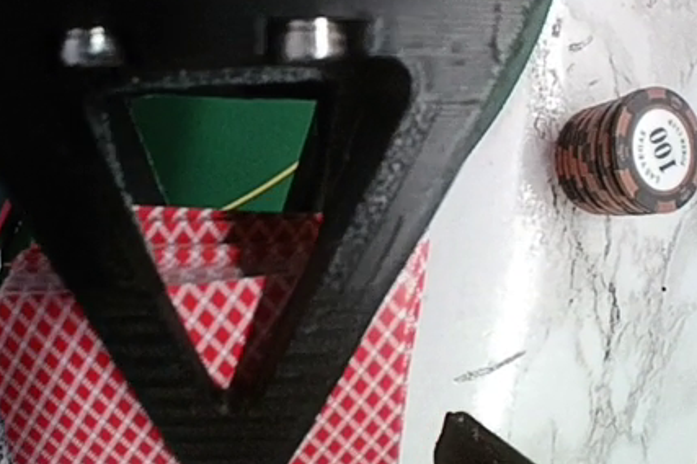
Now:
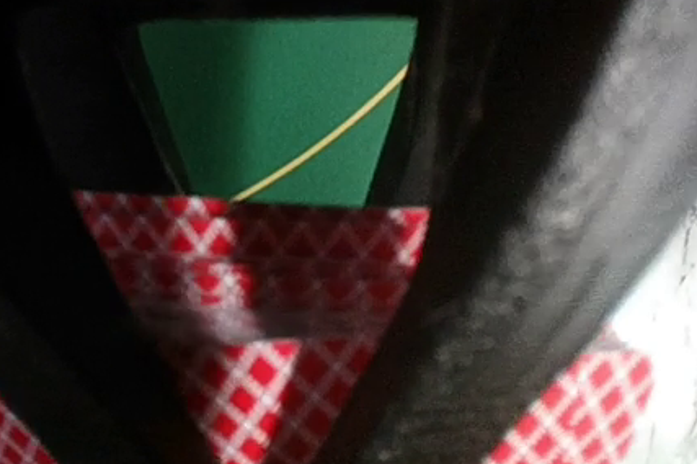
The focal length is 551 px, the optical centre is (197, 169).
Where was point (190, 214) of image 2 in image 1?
moved
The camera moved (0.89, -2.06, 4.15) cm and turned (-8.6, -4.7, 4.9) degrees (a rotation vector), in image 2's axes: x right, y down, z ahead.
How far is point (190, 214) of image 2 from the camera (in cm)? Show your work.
Match in image 1: it moved, so can't triangulate
Depth ≈ 6.1 cm
